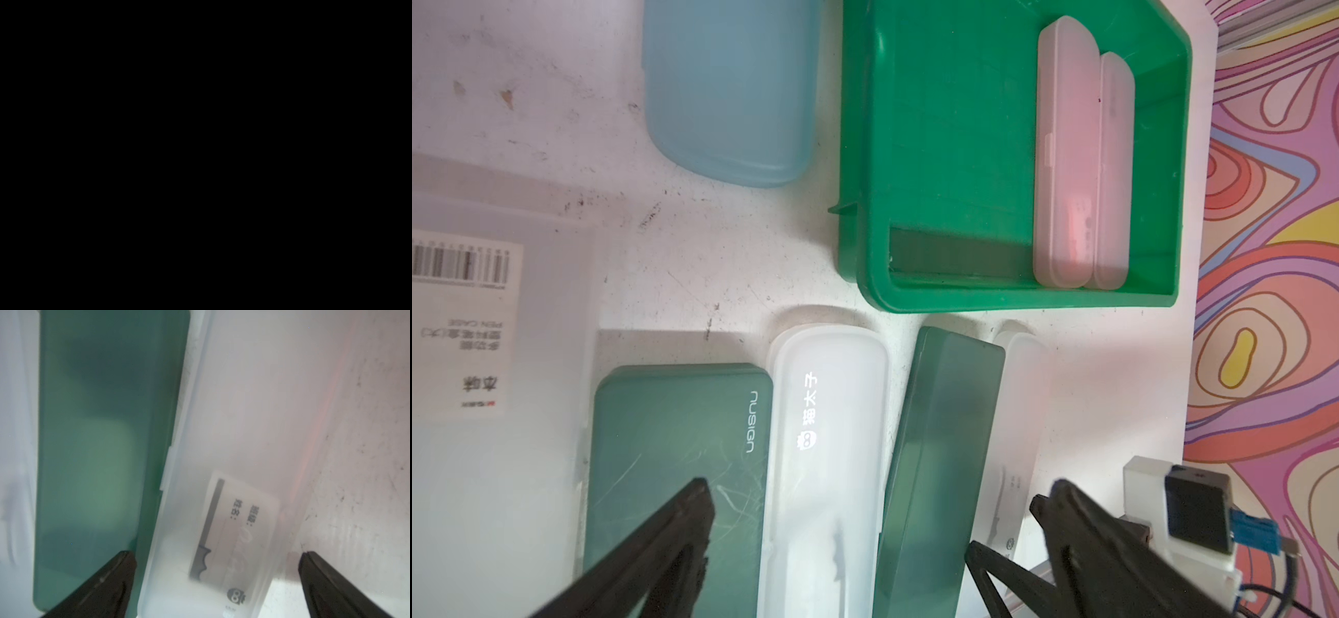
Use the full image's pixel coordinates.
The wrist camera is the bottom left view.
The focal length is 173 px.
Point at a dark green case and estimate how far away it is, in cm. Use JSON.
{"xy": [102, 443], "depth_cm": 10.0}
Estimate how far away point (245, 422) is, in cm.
10.6
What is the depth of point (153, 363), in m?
0.090
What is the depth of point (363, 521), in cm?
10.5
